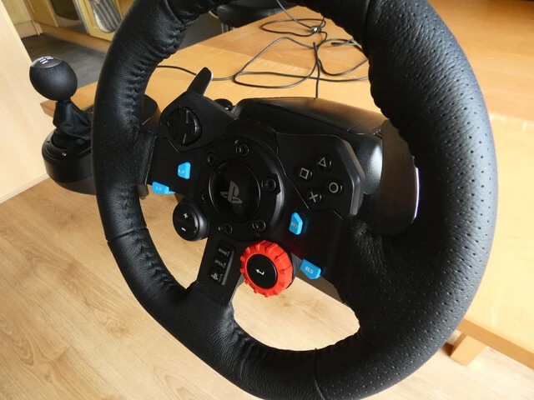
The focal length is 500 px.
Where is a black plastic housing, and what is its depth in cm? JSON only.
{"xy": [80, 155], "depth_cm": 59.1}
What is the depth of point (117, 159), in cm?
33.7
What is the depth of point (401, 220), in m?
0.273
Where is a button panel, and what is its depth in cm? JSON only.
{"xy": [323, 172], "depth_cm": 26.3}
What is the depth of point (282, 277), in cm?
28.5
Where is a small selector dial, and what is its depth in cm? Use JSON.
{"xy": [267, 268], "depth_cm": 28.5}
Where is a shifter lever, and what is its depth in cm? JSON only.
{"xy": [73, 126], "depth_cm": 58.2}
